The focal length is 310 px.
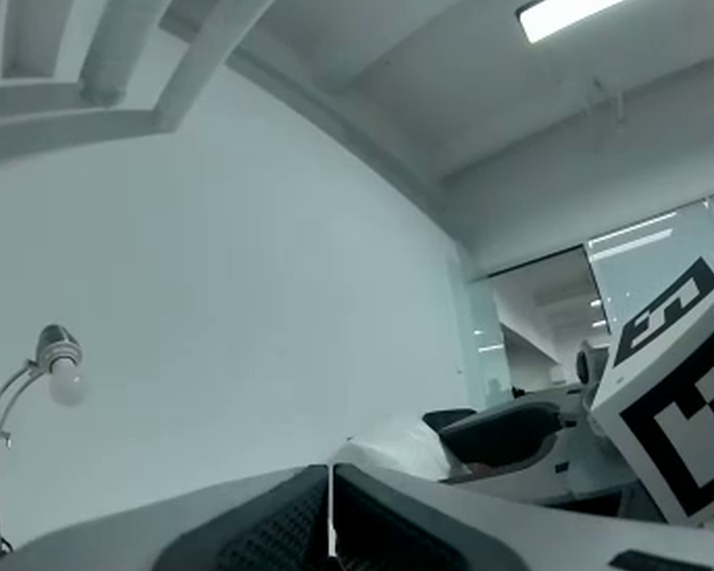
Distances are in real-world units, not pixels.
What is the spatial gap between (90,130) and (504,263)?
2999 mm

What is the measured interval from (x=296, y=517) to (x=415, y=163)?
10.434ft

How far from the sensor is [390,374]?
1309 mm

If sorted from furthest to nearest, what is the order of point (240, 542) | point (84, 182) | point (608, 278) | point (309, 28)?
point (608, 278) > point (309, 28) > point (84, 182) > point (240, 542)

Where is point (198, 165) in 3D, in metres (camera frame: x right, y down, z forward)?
(-0.488, -0.385, 0.891)

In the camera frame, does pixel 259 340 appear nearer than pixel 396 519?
No

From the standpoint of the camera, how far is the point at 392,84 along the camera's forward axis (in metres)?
2.427

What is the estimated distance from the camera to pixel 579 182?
260.6cm

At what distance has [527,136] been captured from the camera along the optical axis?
297.8cm

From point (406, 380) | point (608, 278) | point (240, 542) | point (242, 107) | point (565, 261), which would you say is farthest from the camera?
point (565, 261)

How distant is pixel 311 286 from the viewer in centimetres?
110.7

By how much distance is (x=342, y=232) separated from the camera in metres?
1.380

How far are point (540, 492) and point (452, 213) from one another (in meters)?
3.360

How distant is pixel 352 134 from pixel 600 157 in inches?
92.79

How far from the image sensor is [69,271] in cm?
52.3

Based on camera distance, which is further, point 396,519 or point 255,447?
point 255,447

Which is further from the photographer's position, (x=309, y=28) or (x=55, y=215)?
(x=309, y=28)

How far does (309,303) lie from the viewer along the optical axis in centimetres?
106.9

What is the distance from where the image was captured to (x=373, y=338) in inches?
51.09

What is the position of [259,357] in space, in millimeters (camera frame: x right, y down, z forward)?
(-274, 201, 838)

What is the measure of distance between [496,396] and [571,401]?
2.387 metres

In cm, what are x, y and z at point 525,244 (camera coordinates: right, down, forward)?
(154.8, -38.7, 274.4)

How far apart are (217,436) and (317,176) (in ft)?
3.730
